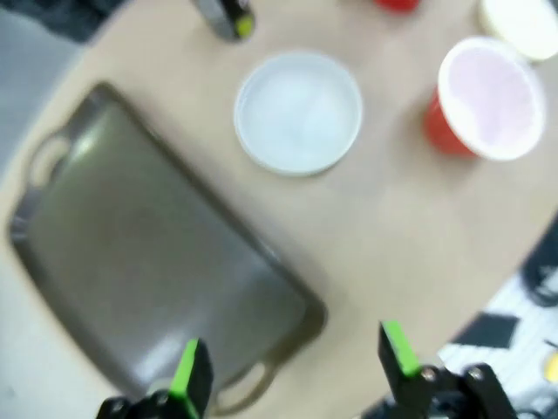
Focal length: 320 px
Between the bowl and the cup, the object deeper in the scene is the bowl.
A grasp on the bowl requires a jaw opening of about 12 cm.
The scene depth at the tray is 32 cm.
